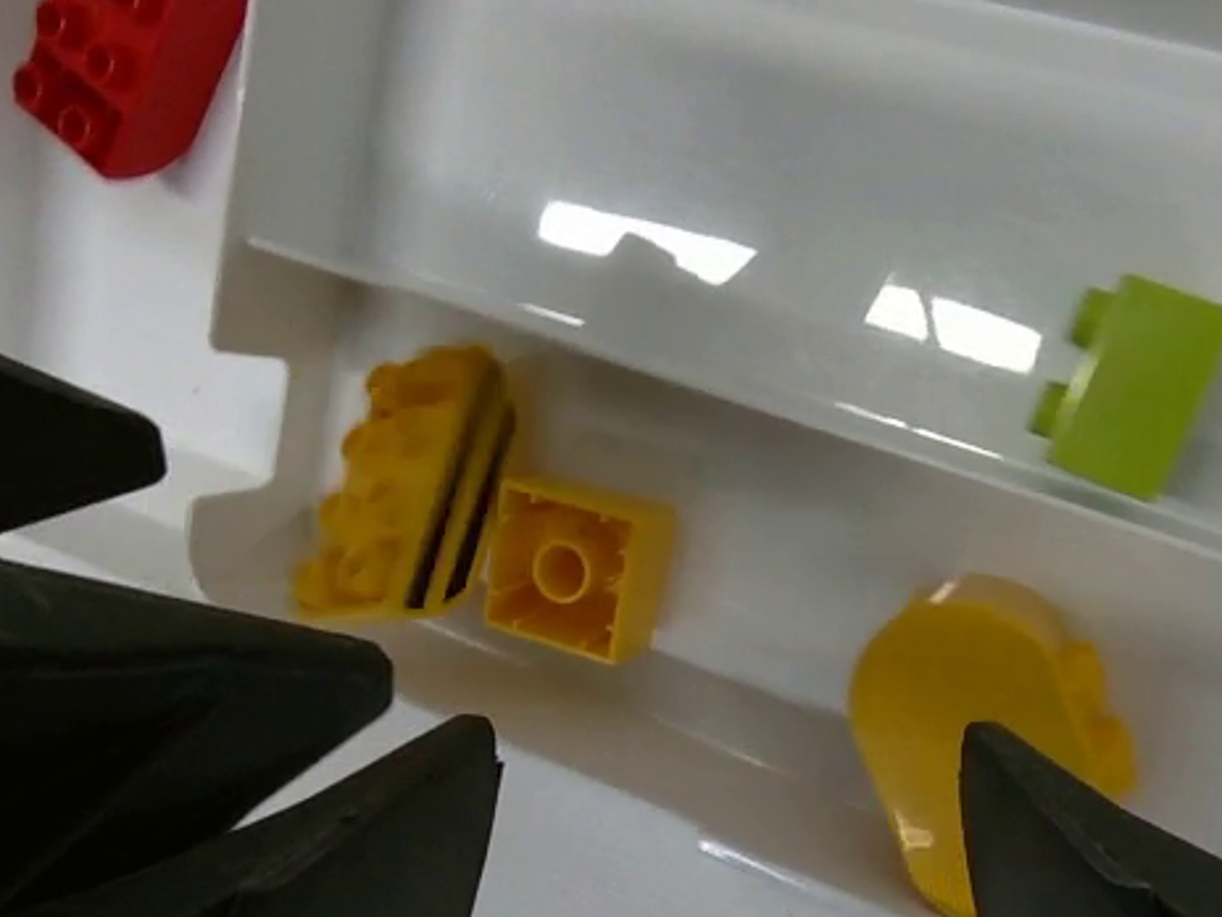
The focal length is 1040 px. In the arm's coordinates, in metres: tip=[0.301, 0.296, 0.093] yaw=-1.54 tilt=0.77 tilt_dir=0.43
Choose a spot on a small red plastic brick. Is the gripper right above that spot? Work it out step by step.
Small red plastic brick: at (122, 72)
Spot straight below the gripper: (863, 644)
Gap right in the picture ≈ -0.163 m
Gap up in the picture ≈ 0.124 m
Picture right, in the arm's axes = (cos(yaw), sin(yaw)) = (cos(-1.54), sin(-1.54)) = (0.031, -1.000)
Picture up, in the arm's axes = (-sin(yaw), cos(yaw)) = (1.000, 0.031)
Move = gap right × picture right + gap up × picture up = -0.163 × (0.031, -1.000) + 0.124 × (1.000, 0.031) = (0.119, 0.167) m
New position = tip + move = (0.301, 0.296) + (0.119, 0.167) = (0.420, 0.463) m
Length of the move = √(0.119² + 0.167²) = 0.205 m
Lined up (within 0.02 m)? 0.205 ≥ 0.02, so no
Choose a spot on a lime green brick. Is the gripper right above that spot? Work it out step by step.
Lime green brick: at (1117, 422)
Spot straight below the gripper: (863, 644)
Gap right in the picture ≈ 0.050 m
Gap up in the picture ≈ 0.045 m
Picture right, in the arm's axes = (cos(yaw), sin(yaw)) = (cos(-1.54), sin(-1.54)) = (0.031, -1.000)
Picture up, in the arm's axes = (-sin(yaw), cos(yaw)) = (1.000, 0.031)
Move = gap right × picture right + gap up × picture up = 0.050 × (0.031, -1.000) + 0.045 × (1.000, 0.031) = (0.047, -0.049) m
New position = tip + move = (0.301, 0.296) + (0.047, -0.049) = (0.348, 0.247) m
Length of the move = √(0.047² + (-0.049)²) = 0.068 m
Lined up (within 0.02 m)? 0.068 ≥ 0.02, so no
